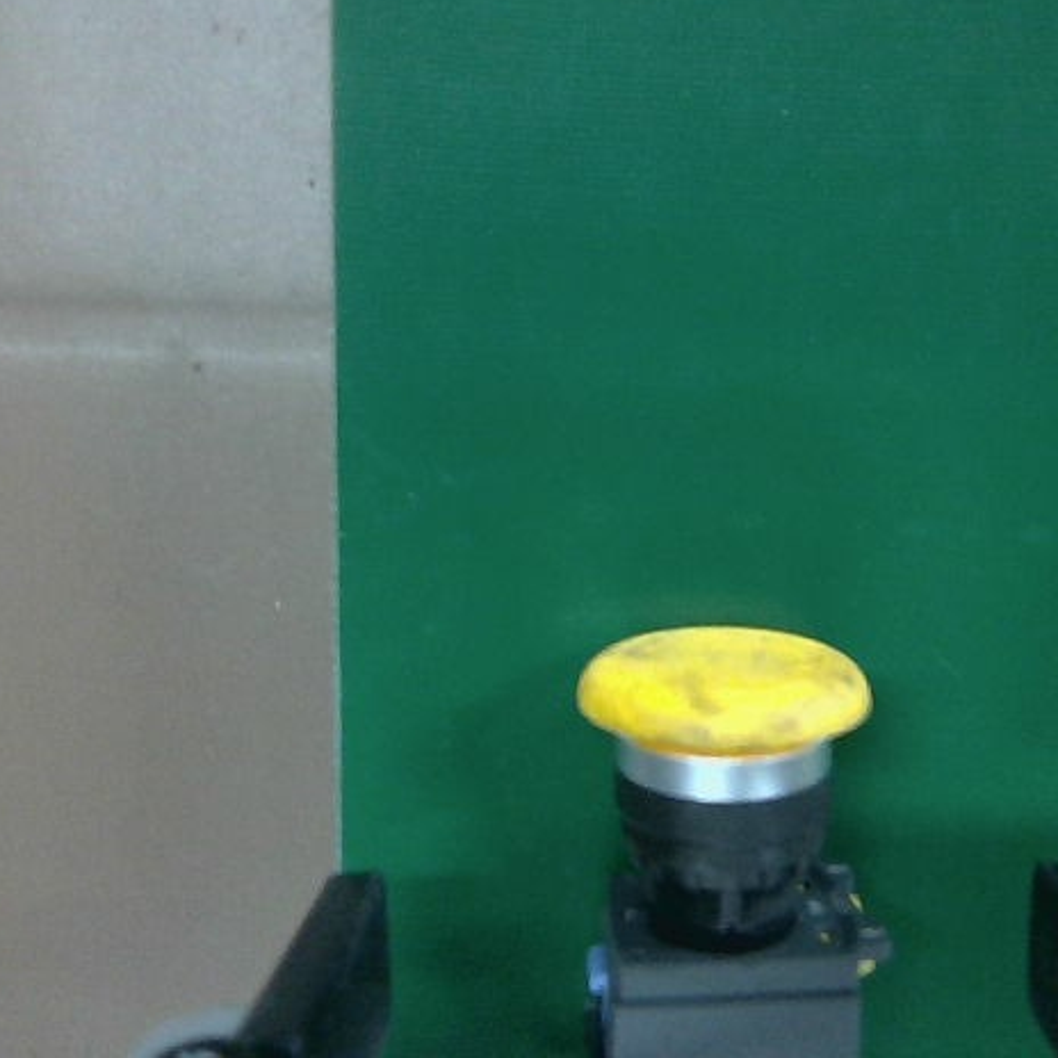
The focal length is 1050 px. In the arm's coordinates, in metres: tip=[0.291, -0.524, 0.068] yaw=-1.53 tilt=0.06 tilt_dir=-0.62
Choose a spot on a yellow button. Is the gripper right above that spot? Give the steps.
Yellow button: pixel (714, 692)
Spot straight below the gripper: (705, 899)
Gap right in the picture ≈ 0.000 m
Gap up in the picture ≈ 0.035 m
Picture right, in the arm's axes = (cos(yaw), sin(yaw)) = (cos(-1.53), sin(-1.53)) = (0.041, -0.999)
Picture up, in the arm's axes = (-sin(yaw), cos(yaw)) = (0.999, 0.041)
Move = gap right × picture right + gap up × picture up = 0.000 × (0.041, -0.999) + 0.035 × (0.999, 0.041) = (0.035, 0.001) m
New position = tip + move = (0.291, -0.524) + (0.035, 0.001) = (0.326, -0.523) m
Distance to move = √(0.035² + 0.001²) = 0.035 m
Lined up (within 0.02 m)? 0.035 ≥ 0.02, so no
